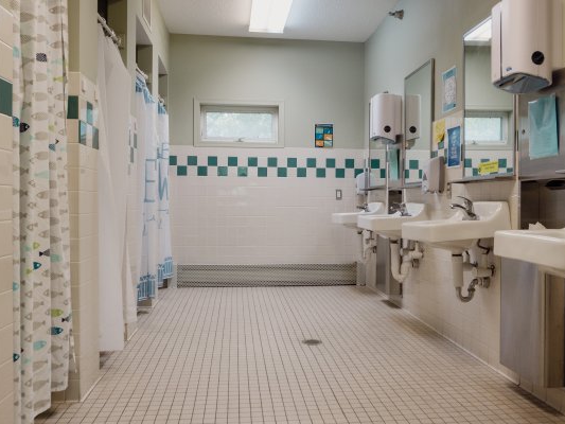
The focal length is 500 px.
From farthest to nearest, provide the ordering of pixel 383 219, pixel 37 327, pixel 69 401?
pixel 383 219, pixel 69 401, pixel 37 327

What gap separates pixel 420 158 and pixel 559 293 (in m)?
1.76

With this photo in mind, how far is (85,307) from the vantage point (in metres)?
2.29

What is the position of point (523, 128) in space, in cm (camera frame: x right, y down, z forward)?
(117, -41, 242)

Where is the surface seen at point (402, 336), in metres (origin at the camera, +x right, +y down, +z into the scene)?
(0.80, 0.83, 3.32)

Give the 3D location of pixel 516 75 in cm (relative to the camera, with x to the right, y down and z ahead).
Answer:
(103, -60, 218)

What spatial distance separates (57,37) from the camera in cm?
204

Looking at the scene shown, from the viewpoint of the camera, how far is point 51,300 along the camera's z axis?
2.04 meters

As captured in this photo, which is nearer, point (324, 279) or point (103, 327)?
point (103, 327)

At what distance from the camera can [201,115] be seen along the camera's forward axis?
17.6ft

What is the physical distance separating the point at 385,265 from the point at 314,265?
2.98 feet

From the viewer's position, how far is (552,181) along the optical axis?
227 cm

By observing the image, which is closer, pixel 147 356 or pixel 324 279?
pixel 147 356

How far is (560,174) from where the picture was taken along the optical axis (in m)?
2.09

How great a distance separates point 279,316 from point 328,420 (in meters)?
1.85

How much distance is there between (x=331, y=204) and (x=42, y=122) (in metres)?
3.77

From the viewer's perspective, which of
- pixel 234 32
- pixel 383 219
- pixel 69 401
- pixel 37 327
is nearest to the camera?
pixel 37 327

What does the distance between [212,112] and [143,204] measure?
1947 mm

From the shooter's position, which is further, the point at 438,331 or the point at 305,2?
the point at 305,2

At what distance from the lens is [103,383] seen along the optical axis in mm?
2501

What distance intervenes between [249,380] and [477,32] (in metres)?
2.30

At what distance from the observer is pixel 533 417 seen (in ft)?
6.93

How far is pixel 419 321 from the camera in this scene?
370cm
